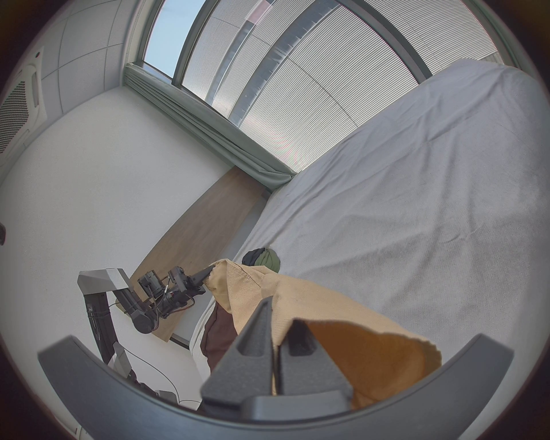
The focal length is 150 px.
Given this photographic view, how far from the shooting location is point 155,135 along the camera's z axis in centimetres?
107.3

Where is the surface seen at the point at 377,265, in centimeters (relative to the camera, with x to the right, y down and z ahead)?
(18.6, 8.3, 23.0)

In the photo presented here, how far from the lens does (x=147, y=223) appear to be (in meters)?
0.824

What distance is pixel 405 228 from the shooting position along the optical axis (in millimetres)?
220

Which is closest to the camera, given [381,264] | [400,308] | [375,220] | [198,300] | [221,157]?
[400,308]

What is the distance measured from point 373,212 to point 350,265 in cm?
14.1

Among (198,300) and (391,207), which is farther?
(198,300)

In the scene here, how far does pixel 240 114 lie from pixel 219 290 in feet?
4.498

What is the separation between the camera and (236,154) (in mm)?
1247

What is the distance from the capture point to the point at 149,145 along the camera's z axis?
1.013 metres

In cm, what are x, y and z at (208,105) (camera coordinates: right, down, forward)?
(-63.3, -109.0, 112.3)

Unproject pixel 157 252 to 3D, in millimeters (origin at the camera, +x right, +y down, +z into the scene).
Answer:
(-742, 203, 782)

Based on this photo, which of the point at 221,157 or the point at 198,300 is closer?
the point at 198,300

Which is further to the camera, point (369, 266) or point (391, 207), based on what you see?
point (391, 207)

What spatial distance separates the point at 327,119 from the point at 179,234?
1.347 metres

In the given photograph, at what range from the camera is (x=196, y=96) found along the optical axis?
1.089 metres

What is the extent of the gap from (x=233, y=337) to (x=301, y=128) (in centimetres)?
133.2

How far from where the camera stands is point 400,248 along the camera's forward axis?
208mm

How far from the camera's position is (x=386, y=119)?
0.547 m

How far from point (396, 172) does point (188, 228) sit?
1143mm

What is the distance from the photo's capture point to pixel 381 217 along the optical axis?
0.944 feet

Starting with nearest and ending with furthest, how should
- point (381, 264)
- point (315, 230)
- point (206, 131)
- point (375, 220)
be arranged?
1. point (381, 264)
2. point (375, 220)
3. point (315, 230)
4. point (206, 131)

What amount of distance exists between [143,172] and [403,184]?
1.536 meters
